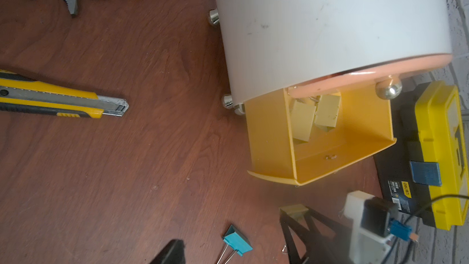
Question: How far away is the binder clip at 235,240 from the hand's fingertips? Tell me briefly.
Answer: It's 0.258 m.

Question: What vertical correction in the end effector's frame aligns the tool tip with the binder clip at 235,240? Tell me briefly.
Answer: Move the gripper 0.207 m down.

